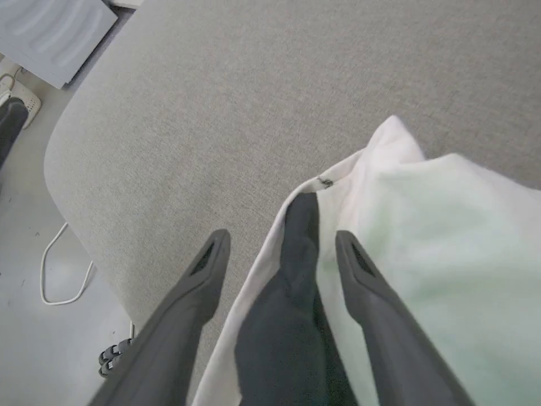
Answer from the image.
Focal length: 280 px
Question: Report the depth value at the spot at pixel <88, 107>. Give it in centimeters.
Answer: 42 cm

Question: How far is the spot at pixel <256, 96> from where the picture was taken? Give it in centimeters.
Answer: 25 cm

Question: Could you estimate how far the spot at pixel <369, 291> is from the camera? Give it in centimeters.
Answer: 8 cm

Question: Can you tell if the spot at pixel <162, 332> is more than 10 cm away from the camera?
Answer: no

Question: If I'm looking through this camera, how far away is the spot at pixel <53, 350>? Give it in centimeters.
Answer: 92 cm

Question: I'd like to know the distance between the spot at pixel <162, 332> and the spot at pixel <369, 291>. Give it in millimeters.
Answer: 55 mm

